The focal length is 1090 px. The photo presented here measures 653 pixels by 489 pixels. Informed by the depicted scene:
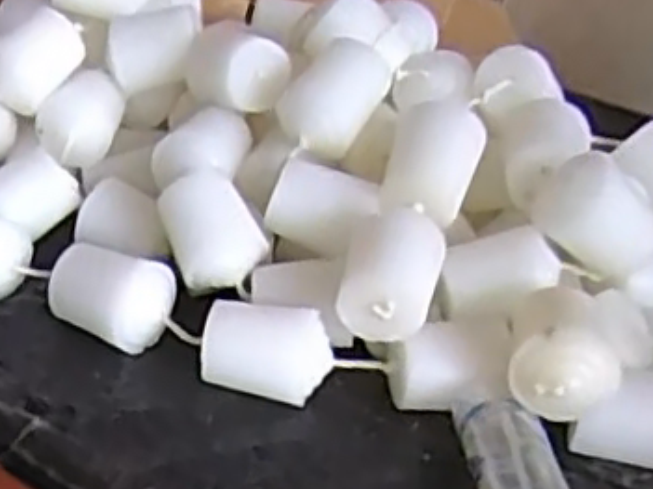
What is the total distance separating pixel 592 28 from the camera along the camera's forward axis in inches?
36.24

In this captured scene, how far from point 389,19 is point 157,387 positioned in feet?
0.69

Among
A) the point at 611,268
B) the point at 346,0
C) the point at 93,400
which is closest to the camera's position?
the point at 93,400

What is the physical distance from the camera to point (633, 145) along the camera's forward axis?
526 mm

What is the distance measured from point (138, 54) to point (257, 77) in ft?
0.24

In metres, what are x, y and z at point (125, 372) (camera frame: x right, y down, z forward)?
(-0.080, 0.051, 0.429)

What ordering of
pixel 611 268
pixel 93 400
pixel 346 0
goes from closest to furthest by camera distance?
1. pixel 93 400
2. pixel 611 268
3. pixel 346 0

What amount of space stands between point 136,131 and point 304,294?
18.4cm

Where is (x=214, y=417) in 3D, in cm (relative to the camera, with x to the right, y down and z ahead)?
(-4.2, 6.6, 41.1)

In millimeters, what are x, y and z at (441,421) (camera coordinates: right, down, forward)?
(46, 71, 440)

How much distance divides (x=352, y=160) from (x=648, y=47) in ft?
1.61

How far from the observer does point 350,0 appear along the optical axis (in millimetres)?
523

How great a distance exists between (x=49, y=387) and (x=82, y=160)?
152 mm

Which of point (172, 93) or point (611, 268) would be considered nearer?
point (611, 268)

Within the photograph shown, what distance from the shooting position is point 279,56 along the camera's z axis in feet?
1.68

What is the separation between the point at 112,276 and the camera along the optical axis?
44.7 cm

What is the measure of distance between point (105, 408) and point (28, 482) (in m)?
0.04

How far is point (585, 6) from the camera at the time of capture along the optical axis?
917mm

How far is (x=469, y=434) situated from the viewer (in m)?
0.41

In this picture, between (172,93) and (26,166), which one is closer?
(26,166)

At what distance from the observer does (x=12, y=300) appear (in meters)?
0.45

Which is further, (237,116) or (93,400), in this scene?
(237,116)

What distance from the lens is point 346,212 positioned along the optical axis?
0.47m
